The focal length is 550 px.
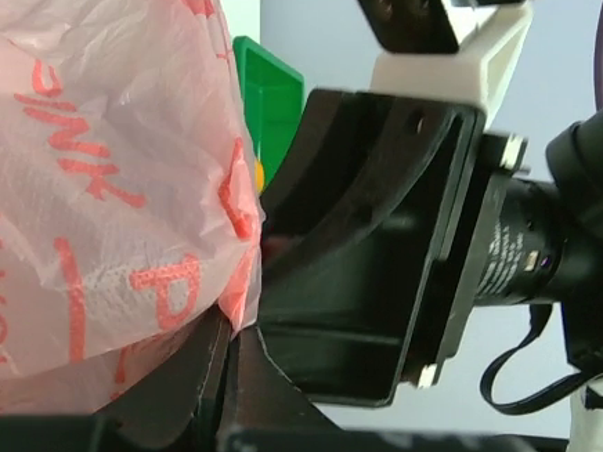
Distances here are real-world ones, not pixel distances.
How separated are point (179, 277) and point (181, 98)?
0.050m

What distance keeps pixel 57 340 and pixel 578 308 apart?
0.217m

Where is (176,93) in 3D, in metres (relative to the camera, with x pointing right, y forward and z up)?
(-0.031, 0.134, 0.033)

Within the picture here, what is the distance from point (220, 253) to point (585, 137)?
151mm

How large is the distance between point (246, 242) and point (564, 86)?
73.6 cm

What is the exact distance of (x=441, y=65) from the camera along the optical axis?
188mm

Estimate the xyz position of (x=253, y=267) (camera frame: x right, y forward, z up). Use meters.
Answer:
(-0.012, 0.132, -0.010)

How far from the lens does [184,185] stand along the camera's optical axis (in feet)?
0.398

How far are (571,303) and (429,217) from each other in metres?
0.109

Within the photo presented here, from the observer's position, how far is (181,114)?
0.133 m

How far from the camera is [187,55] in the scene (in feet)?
0.455

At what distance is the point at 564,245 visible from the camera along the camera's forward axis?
21.9cm

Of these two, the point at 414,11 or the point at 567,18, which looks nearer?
the point at 414,11

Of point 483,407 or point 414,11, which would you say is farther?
point 483,407

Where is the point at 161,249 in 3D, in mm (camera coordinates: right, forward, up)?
(-28, 108, -5)

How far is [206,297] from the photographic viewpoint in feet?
0.387

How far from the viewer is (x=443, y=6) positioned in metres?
0.175

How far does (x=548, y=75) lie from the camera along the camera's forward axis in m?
0.749

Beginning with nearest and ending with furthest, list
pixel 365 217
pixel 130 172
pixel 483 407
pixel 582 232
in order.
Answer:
pixel 130 172
pixel 365 217
pixel 582 232
pixel 483 407

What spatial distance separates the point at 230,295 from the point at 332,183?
0.227 feet

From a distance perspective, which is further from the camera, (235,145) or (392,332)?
(392,332)

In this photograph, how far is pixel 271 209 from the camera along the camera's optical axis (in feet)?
0.599

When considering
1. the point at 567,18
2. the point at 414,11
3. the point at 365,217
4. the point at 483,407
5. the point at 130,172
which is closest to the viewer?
the point at 130,172
